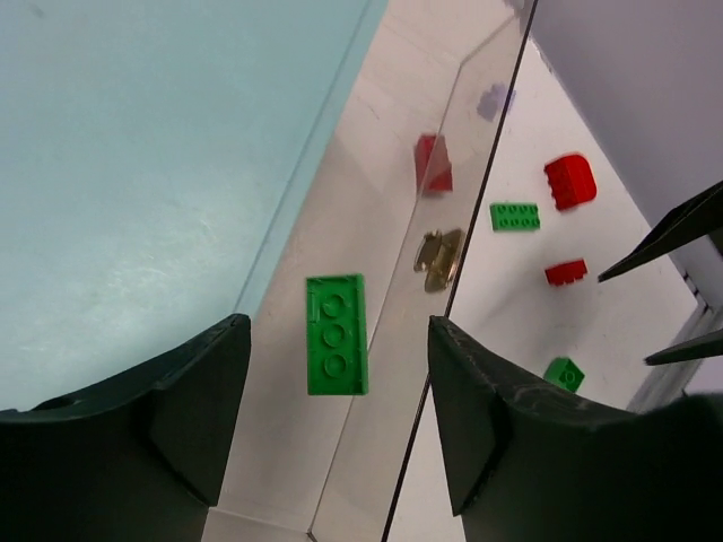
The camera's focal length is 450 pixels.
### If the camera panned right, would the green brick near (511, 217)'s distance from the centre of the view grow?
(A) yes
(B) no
(B)

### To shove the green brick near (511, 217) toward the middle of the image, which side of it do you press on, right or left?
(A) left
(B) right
(B)

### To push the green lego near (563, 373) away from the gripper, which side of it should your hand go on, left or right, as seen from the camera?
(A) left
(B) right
(A)

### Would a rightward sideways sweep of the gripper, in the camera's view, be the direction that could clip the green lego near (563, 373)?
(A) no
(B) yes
(B)

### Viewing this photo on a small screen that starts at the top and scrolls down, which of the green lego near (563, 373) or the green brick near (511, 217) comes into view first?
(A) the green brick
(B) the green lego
(A)

